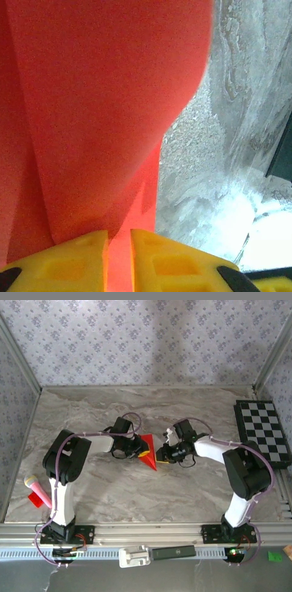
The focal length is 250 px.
[INFO] the red paper at 98,94 target offset from fingertips: 1 centimetre to the left, 6 centimetres up, 0 centimetres back
